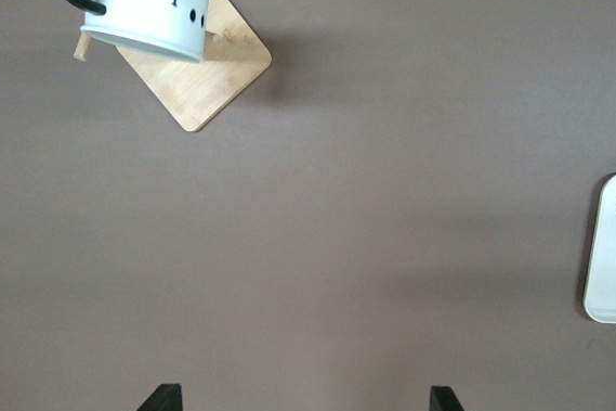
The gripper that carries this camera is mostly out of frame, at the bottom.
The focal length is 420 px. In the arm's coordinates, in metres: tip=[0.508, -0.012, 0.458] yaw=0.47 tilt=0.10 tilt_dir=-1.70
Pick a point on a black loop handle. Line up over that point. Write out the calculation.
Black loop handle: at (99, 11)
Going straight down, the gripper lands at: (342, 239)
Offset right in the image ≈ -0.163 m
Offset up in the image ≈ 0.211 m
Image right, in the arm's axes = (cos(yaw), sin(yaw)) = (cos(0.47), sin(0.47)) = (0.892, 0.453)
Image up, in the arm's axes = (-sin(yaw), cos(yaw)) = (-0.453, 0.892)
Move = offset right × image right + offset up × image up = -0.163 × (0.892, 0.453) + 0.211 × (-0.453, 0.892) = (-0.241, 0.114) m
New position = tip + move = (0.508, -0.012) + (-0.241, 0.114) = (0.267, 0.102) m
Length of the move = √((-0.241)² + 0.114²) = 0.267 m
Lined up before moving (within 0.02 m)? 0.267 ≥ 0.02, so no
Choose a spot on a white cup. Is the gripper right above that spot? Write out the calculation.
White cup: at (159, 20)
Going straight down, the gripper lands at: (342, 239)
Offset right in the image ≈ -0.125 m
Offset up in the image ≈ 0.208 m
Image right, in the arm's axes = (cos(yaw), sin(yaw)) = (cos(0.47), sin(0.47)) = (0.892, 0.453)
Image up, in the arm's axes = (-sin(yaw), cos(yaw)) = (-0.453, 0.892)
Move = offset right × image right + offset up × image up = -0.125 × (0.892, 0.453) + 0.208 × (-0.453, 0.892) = (-0.206, 0.129) m
New position = tip + move = (0.508, -0.012) + (-0.206, 0.129) = (0.302, 0.117) m
Length of the move = √((-0.206)² + 0.129²) = 0.243 m
Lined up (within 0.02 m)? 0.243 ≥ 0.02, so no
